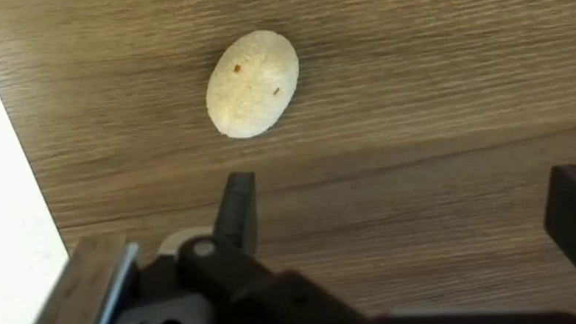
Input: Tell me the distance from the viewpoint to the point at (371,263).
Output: 331 millimetres.
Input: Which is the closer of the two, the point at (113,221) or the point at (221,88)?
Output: The point at (221,88).
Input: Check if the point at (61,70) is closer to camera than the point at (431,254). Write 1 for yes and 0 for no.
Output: 1
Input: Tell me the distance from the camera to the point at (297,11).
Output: 259 millimetres.
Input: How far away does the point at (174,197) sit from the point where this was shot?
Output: 317 millimetres.
